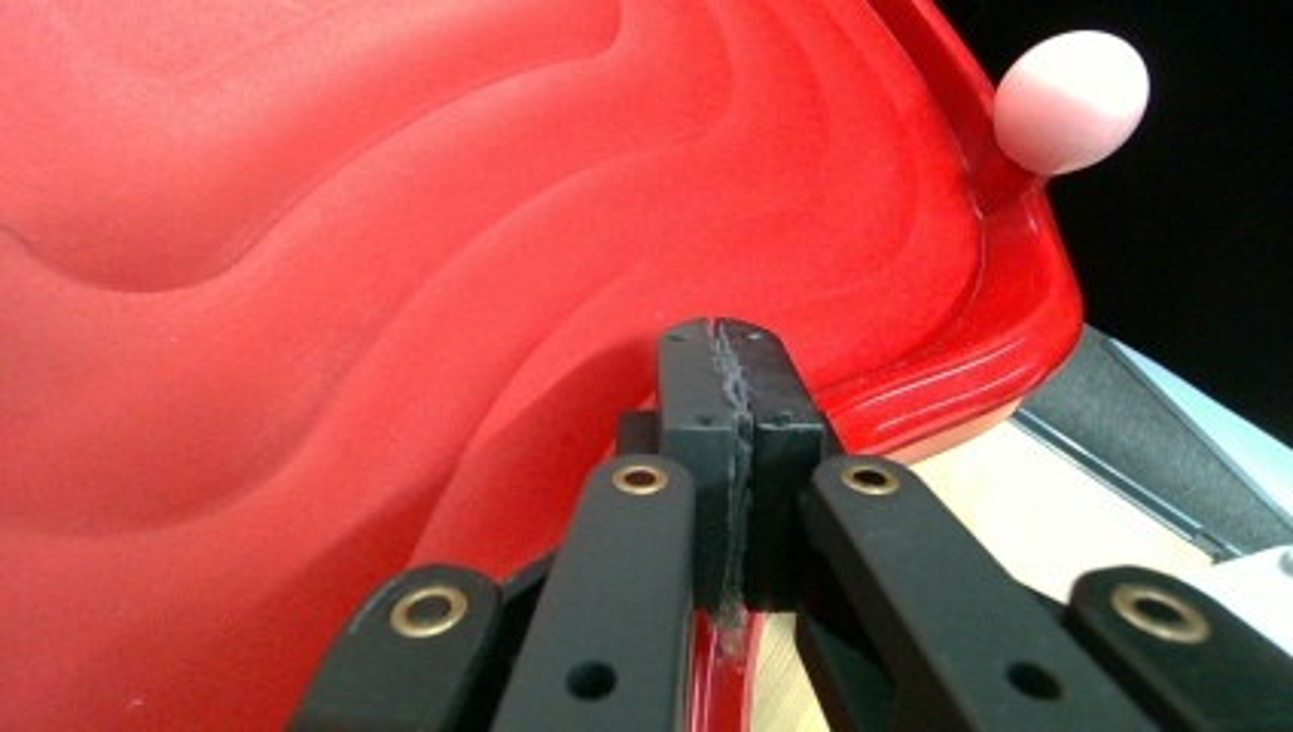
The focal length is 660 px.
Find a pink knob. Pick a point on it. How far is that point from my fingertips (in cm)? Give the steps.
Where the fingertips would meet: at (705, 377), depth ≈ 11.2 cm
Pink knob: at (1068, 99), depth ≈ 15.7 cm
Forward = object depth - fingertip depth = 15.7 - 11.2 = 4.5 cm
Right of the fingertips ≈ 9.1 cm
Down from the fingertips ≈ -6.6 cm
Distance = sqrt(forward^2 + right^2 + down^2) = sqrt(4.5^2 + 9.1^2 + (-6.6)^2) = 12.1 cm
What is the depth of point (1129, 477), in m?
1.27
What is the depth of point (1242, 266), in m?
0.69
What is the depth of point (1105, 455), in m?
1.29
